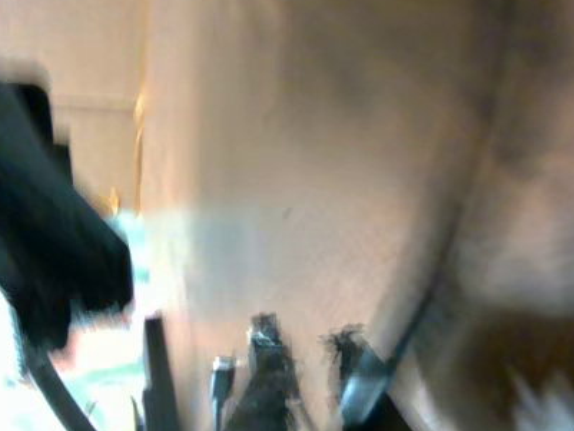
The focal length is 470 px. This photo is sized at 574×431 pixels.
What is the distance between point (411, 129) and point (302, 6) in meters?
0.077

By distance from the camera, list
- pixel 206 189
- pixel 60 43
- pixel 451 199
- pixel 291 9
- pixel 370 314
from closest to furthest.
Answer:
pixel 451 199, pixel 370 314, pixel 291 9, pixel 206 189, pixel 60 43

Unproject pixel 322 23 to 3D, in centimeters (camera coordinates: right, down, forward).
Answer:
(1.1, -5.8, 13.9)

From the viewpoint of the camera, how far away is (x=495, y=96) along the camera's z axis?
3.02 inches

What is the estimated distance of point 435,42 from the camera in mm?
91

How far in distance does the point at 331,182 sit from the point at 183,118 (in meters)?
0.275

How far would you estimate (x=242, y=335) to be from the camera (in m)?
0.224

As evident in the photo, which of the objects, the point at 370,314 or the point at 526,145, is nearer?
the point at 526,145

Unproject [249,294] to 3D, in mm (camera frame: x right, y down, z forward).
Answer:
(-16, 35, 211)

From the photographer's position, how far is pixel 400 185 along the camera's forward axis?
0.337 feet

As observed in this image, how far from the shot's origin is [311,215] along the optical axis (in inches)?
5.82

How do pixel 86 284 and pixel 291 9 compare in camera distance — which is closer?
pixel 86 284

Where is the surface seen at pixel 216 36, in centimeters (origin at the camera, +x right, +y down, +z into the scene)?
(-4.0, -10.4, 27.0)

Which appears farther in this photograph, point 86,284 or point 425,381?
point 425,381

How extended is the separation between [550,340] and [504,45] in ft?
0.155

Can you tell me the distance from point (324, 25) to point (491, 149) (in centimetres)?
7.9

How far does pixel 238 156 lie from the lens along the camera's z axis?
0.228 metres

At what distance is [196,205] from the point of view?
0.330 metres

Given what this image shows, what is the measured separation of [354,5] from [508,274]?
8.2cm

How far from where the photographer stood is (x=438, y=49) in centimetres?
9.0

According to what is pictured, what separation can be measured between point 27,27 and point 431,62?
0.778 m

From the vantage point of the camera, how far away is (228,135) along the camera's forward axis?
0.246 m

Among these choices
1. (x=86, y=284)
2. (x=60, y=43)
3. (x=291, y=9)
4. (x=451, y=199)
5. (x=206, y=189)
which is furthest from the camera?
(x=60, y=43)
